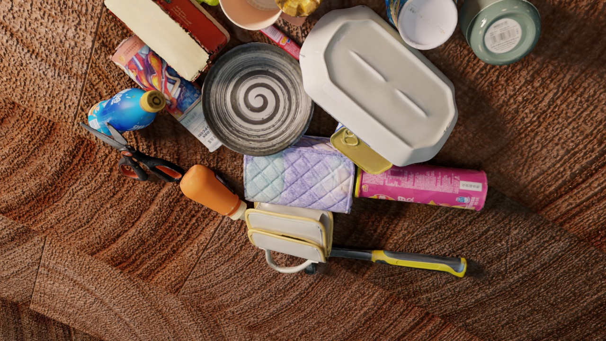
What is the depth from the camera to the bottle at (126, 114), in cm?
69.5
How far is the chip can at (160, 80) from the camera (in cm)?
71.0
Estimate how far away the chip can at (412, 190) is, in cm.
73.9
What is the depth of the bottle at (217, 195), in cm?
83.4
